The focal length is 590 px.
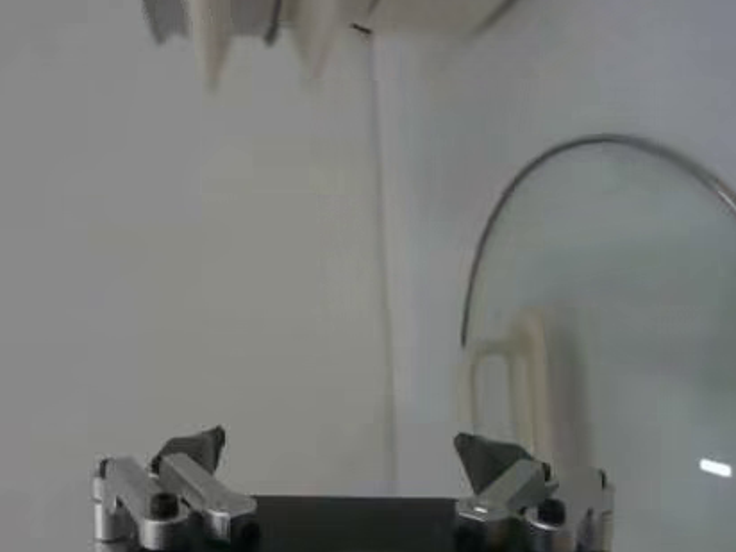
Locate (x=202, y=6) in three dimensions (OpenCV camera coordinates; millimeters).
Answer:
(-75, -122, 264)

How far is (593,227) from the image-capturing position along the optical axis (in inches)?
12.49

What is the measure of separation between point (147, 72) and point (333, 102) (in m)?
0.199

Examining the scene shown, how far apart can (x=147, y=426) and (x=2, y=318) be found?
0.186m

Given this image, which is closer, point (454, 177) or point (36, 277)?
point (454, 177)

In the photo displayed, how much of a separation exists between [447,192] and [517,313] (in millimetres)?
132

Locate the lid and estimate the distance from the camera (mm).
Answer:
[674,377], 272 mm

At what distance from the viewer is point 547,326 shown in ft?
1.192

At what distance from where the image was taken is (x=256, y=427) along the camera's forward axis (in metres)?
0.629

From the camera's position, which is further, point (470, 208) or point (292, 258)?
point (292, 258)

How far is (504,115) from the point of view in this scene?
1.278 ft

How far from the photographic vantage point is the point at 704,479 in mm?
260

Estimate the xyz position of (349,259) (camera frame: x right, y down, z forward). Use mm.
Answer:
(-22, -17, 652)

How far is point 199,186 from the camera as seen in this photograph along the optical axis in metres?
0.618

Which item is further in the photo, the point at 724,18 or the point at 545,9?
the point at 545,9

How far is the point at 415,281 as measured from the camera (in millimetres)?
568

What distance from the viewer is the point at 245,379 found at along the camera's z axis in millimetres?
627

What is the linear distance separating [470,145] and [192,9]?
0.233 metres
